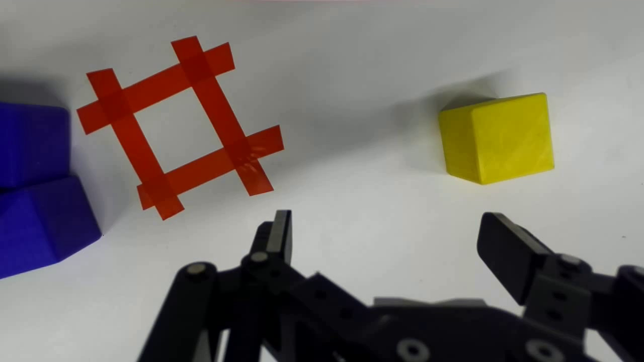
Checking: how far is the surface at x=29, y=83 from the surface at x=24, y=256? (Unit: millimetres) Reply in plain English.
Estimated: 120 mm.
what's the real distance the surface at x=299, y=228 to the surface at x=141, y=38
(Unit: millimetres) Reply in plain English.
That's roughly 176 mm.
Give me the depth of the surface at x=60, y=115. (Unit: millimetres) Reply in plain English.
Estimated at 235 mm.
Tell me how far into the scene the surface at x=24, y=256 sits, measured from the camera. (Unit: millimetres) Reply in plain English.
209 mm or so.
